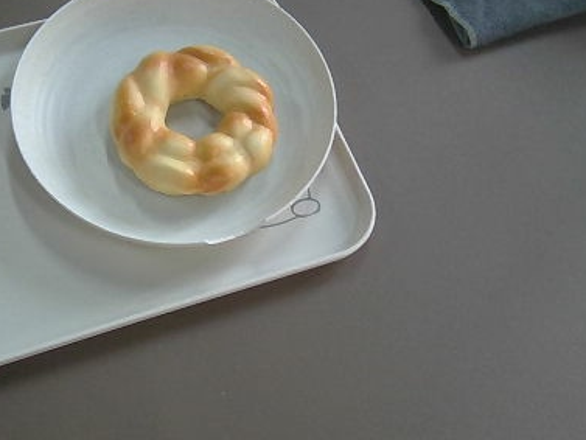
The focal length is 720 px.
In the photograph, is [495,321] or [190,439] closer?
[190,439]

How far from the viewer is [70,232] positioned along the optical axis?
417mm

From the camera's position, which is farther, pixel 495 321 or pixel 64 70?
pixel 64 70

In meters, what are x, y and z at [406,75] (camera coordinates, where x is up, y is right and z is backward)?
(0.097, 0.076, -0.503)

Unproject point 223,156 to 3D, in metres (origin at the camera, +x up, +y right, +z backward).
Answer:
(0.037, -0.041, -0.422)

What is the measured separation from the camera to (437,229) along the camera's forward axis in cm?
45.0

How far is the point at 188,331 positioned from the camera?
1.313ft

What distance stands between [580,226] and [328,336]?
17.7cm

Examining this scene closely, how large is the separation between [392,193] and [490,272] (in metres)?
0.07

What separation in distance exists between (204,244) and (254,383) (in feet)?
0.27

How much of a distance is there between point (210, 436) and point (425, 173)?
21.3 cm

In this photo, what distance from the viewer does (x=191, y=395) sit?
1.258 feet

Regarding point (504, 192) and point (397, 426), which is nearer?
point (397, 426)

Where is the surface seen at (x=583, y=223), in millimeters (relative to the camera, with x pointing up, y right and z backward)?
(-2, 179, -464)

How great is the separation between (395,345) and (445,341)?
0.03 meters

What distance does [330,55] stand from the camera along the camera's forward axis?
0.50 m

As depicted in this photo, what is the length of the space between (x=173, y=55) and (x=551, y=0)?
0.917 ft

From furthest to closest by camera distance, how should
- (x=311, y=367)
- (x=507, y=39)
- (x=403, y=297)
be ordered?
(x=507, y=39)
(x=403, y=297)
(x=311, y=367)

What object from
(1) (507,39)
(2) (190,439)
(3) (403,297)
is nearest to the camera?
(2) (190,439)

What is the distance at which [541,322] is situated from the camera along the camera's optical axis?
0.43 m

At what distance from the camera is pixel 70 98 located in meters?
0.46

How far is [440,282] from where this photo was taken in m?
0.43

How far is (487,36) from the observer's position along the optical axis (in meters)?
0.52
